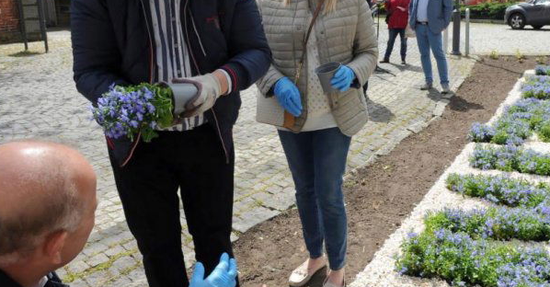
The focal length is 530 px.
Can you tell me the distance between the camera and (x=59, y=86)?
1046 cm

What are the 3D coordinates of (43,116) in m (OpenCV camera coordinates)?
(-3.36, -0.40, 8.02)

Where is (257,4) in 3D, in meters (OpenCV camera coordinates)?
(-0.09, -0.73, 2.82)

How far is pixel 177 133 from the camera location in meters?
2.39

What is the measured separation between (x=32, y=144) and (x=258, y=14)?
56.5 inches

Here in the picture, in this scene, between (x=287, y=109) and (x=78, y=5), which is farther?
(x=287, y=109)

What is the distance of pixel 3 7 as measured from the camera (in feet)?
57.4

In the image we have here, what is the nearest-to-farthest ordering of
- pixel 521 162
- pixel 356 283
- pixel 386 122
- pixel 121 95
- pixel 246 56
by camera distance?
pixel 121 95 < pixel 246 56 < pixel 356 283 < pixel 521 162 < pixel 386 122

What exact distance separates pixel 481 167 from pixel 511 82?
5343 millimetres

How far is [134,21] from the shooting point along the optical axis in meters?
2.24

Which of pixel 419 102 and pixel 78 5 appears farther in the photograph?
pixel 419 102

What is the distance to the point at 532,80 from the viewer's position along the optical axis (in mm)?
9341

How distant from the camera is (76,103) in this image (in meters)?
8.92

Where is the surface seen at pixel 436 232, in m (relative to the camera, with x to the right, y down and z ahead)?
(1.16, 0.64, 3.76)

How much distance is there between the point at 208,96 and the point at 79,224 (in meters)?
0.86

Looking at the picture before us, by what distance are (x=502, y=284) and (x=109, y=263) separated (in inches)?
102

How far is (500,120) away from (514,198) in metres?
2.63

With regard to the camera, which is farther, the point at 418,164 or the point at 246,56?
the point at 418,164

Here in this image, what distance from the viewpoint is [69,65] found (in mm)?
13300

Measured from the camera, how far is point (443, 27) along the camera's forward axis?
8.73 meters

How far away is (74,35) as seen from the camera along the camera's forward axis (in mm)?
2242

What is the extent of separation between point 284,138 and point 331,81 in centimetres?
52

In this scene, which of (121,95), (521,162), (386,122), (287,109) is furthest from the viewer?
(386,122)
